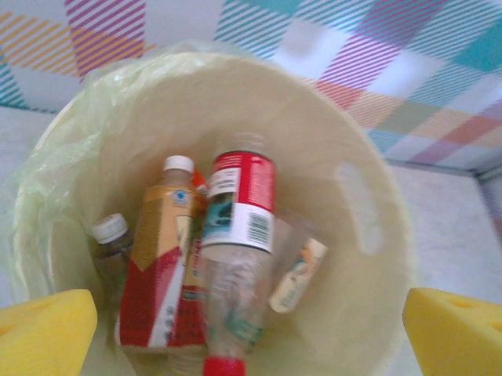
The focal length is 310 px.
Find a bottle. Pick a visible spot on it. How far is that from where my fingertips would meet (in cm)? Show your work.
Where the fingertips would meet: at (249, 305), depth: about 9.3 cm
Bottle: at (238, 235), depth: about 24.7 cm
Forward = object depth - fingertip depth = 24.7 - 9.3 = 15.4 cm
Right of the fingertips: about -0.8 cm
Down from the fingertips: about 0.2 cm
Total distance = sqrt(forward^2 + right^2 + down^2) = sqrt(15.4^2 + (-0.8)^2 + 0.2^2) = 15.4 cm
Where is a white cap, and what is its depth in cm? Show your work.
Location: (110, 227)
Opposite edges: (104, 218), (115, 239)
Size in the image = sqrt((115 - 104)^2 + (239 - 218)^2) = 24 px
Actual size: about 2.3 cm
Distance from the camera = focal length * actual size / size in the image = 310 * 2.3 / 24 = 29.7 cm
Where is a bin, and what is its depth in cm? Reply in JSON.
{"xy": [158, 107], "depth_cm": 25.9}
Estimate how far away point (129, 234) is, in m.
0.313
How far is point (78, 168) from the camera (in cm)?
21.1
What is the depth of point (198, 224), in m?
0.287
